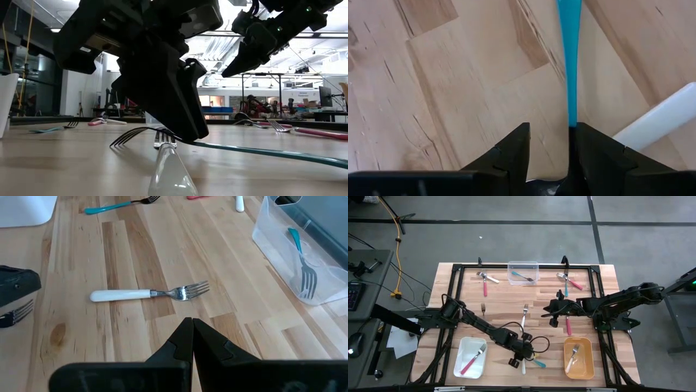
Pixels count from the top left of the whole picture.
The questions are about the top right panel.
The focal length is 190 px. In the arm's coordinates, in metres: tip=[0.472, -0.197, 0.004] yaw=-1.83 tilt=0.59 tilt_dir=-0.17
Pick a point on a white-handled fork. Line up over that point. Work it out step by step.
White-handled fork: pixel (664, 114)
Where the gripper would land: (555, 132)
Gap right in the image ~ 0.062 m
Gap up in the image ~ 0.009 m
Image right, in the arm's axes = (cos(yaw), sin(yaw)) = (cos(-1.83), sin(-1.83)) = (-0.256, -0.967)
Image up, in the arm's axes = (-sin(yaw), cos(yaw)) = (0.967, -0.256)
Move = gap right * image right + gap up * image up = 0.062 * (-0.256, -0.967) + 0.009 * (0.967, -0.256) = (-0.007, -0.062) m
Target = tip + move = (0.472, -0.197) + (-0.007, -0.062) = (0.465, -0.259) m
Distance to move = sqrt((-0.007)**2 + (-0.062)**2) = 0.062 m
Lined up before the move (within 0.02 m)? 0.062 >= 0.02, so no
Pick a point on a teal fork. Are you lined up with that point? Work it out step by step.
Teal fork: pixel (571, 67)
Where the gripper would land: (555, 132)
Gap right in the image ~ 0.010 m
Gap up in the image ~ 0.038 m
Image right, in the arm's axes = (cos(yaw), sin(yaw)) = (cos(-1.83), sin(-1.83)) = (-0.256, -0.967)
Image up, in the arm's axes = (-sin(yaw), cos(yaw)) = (0.967, -0.256)
Move = gap right * image right + gap up * image up = 0.010 * (-0.256, -0.967) + 0.038 * (0.967, -0.256) = (0.034, -0.019) m
Target = tip + move = (0.472, -0.197) + (0.034, -0.019) = (0.506, -0.216) m
Distance to move = sqrt(0.034**2 + (-0.019)**2) = 0.039 m
Lined up (within 0.02 m)? 0.039 >= 0.02, so no
